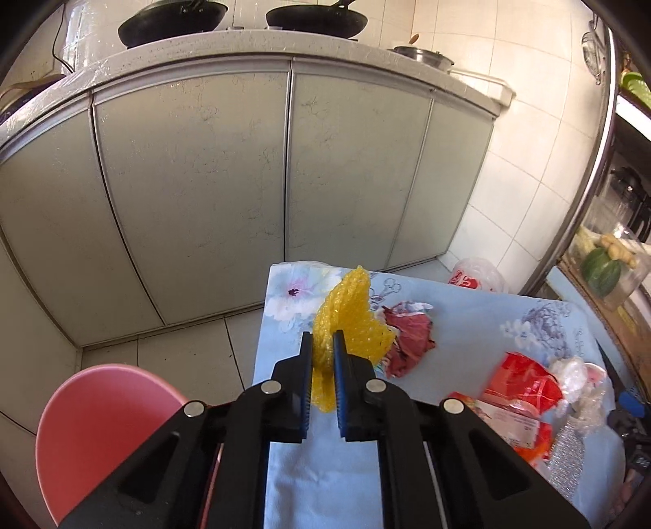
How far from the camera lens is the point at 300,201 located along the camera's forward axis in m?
0.585

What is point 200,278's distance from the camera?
0.602 m

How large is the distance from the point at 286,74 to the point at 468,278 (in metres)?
0.839

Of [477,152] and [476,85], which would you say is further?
[477,152]

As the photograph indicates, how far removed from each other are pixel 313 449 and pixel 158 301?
623mm

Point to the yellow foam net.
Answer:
(346,321)

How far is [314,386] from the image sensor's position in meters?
0.124

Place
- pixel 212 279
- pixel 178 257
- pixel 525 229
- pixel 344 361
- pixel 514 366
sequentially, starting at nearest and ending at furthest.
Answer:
pixel 344 361, pixel 514 366, pixel 178 257, pixel 212 279, pixel 525 229

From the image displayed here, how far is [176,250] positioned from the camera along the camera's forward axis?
1.694 ft

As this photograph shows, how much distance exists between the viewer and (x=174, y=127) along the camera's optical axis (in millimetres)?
342

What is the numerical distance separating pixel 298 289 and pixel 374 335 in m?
0.125

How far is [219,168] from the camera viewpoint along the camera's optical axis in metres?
0.443

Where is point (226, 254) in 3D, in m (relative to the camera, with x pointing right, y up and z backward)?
(-0.245, 0.053, -0.594)

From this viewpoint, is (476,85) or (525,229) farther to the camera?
(525,229)

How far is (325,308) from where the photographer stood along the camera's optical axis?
13.7 cm

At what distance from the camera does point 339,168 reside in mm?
567

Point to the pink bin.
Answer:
[101, 423]

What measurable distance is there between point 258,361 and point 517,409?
23.8cm

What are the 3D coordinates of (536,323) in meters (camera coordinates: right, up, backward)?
(0.302, -0.067, -0.256)
